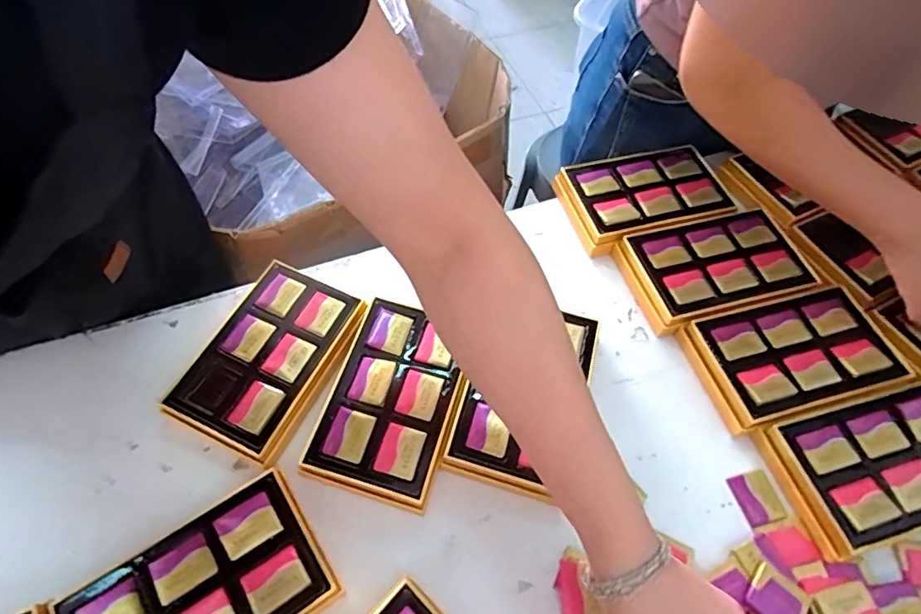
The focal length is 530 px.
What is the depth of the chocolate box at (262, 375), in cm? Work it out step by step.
Edges: (319, 281), (216, 440)
Real size: about 16.9 cm
Size in the image = sqrt((319 - 216)^2 + (440 - 281)^2) = 189 px
Depth = focal length * real size / size in the image = 530 * 16.9 / 189 = 47.4 cm
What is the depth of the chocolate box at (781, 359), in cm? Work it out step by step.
Edges: (678, 332), (913, 376)
Real size: about 21.8 cm
Size in the image = sqrt((913 - 678)^2 + (376 - 332)^2) = 239 px
Depth = focal length * real size / size in the image = 530 * 21.8 / 239 = 48.3 cm
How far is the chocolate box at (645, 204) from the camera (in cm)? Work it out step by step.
Edges: (567, 216), (711, 168)
Real size: about 16.6 cm
Size in the image = sqrt((711 - 567)^2 + (216 - 168)^2) = 152 px
Depth = focal length * real size / size in the image = 530 * 16.6 / 152 = 57.9 cm
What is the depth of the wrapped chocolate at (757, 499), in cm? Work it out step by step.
Edges: (743, 473), (770, 523)
Real size: about 4.6 cm
Size in the image = sqrt((770 - 743)^2 + (523 - 473)^2) = 57 px
Depth = focal length * real size / size in the image = 530 * 4.6 / 57 = 42.8 cm
